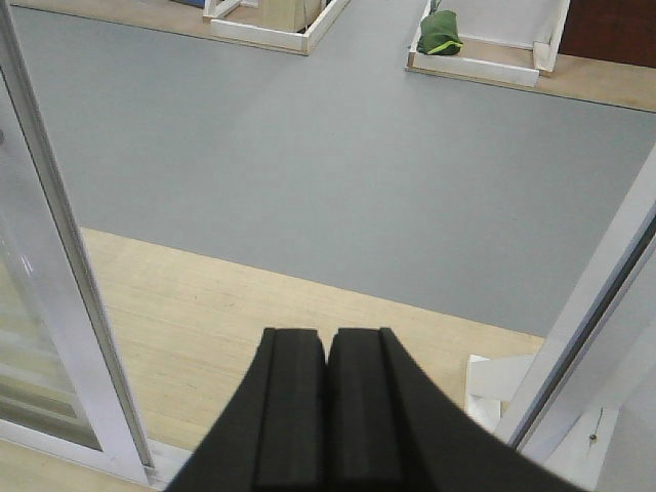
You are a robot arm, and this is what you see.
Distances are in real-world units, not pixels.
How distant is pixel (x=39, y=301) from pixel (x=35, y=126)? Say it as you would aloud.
Twenty-six centimetres
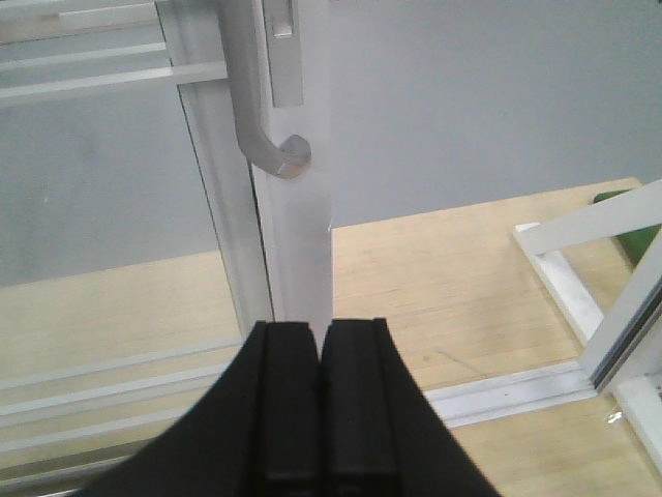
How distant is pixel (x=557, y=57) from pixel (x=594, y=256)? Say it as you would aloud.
One hundred eleven centimetres
